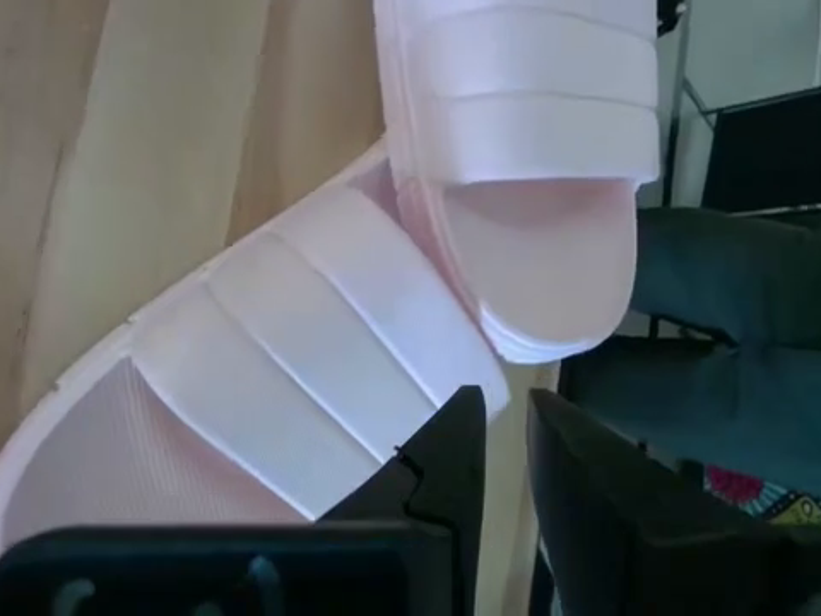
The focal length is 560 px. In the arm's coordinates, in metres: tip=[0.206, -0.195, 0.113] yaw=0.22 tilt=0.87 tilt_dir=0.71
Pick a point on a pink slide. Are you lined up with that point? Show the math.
Pink slide: pixel (517, 76)
Where the gripper would land, going straight down: (339, 388)
Error right in the picture ≈ 0.043 m
Error up in the picture ≈ 0.091 m
Picture right, in the arm's axes = (cos(yaw), sin(yaw)) = (cos(0.22), sin(0.22)) = (0.976, 0.218)
Picture up, in the arm's axes = (-sin(yaw), cos(yaw)) = (-0.218, 0.976)
Move = error right × picture right + error up × picture up = 0.043 × (0.976, 0.218) + 0.091 × (-0.218, 0.976) = (0.022, 0.098) m
Target = tip + move = (0.206, -0.195) + (0.022, 0.098) = (0.228, -0.097) m
Distance to move = √(0.022² + 0.098²) = 0.100 m
Lined up (within 0.02 m)? 0.100 ≥ 0.02, so no
